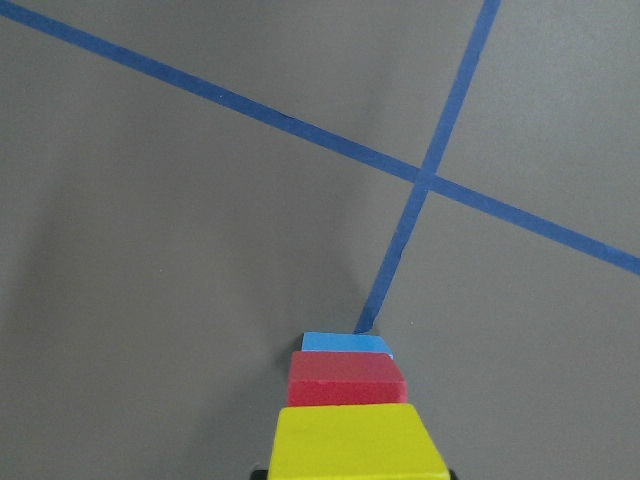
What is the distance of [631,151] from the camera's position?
11.47 inches

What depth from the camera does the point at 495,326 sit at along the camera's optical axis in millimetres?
293

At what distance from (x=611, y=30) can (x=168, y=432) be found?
1.236ft

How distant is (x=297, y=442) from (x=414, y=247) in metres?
0.17

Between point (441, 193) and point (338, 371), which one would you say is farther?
point (441, 193)

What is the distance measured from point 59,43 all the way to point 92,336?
0.18 meters

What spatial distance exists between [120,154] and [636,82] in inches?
12.88

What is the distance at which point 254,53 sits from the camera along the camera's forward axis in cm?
29.0

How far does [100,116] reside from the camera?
29.0 centimetres

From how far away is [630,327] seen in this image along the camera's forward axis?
0.961 feet

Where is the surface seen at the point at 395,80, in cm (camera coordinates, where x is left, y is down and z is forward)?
(-4.7, -10.1, 29.0)

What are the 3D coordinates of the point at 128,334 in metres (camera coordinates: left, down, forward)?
(0.120, 0.058, 0.291)

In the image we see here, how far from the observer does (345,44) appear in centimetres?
29.0

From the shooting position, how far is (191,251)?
291mm

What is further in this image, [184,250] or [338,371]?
[184,250]

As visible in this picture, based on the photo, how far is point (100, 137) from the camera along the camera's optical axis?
0.951 ft

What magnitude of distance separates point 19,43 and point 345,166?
0.22 metres

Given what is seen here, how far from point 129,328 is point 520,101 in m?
0.28

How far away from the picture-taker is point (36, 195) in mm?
290

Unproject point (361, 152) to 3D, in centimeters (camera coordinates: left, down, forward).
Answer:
(-2.6, -5.6, 29.1)
